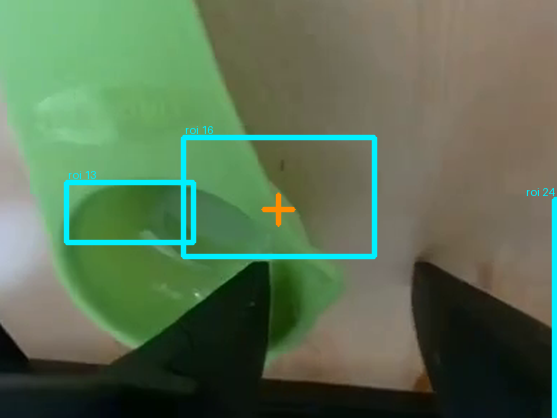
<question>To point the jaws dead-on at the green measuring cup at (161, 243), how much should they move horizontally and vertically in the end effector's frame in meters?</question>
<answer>0.043 to the left, 0.009 up</answer>
